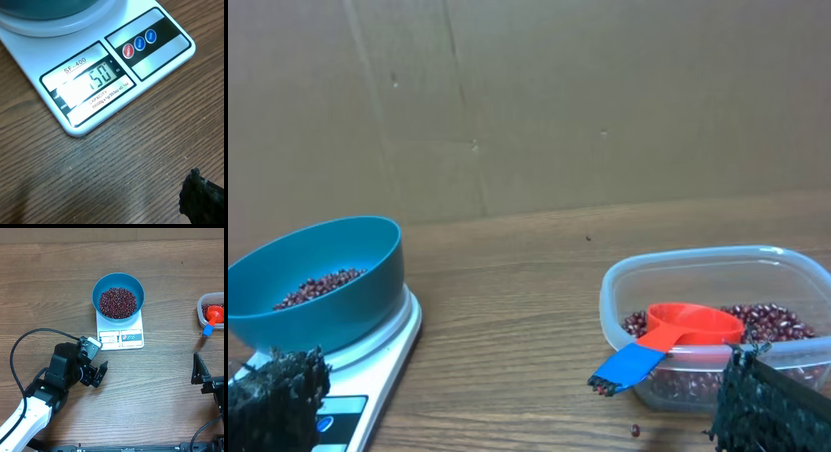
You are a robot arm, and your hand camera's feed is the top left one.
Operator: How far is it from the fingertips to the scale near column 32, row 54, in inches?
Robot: 5.3 inches
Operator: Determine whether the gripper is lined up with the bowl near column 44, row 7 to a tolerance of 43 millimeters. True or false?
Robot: false
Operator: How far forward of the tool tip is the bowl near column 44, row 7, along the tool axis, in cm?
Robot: 10.6 centimeters
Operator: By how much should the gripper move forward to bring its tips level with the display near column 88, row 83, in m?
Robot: 0.101 meters
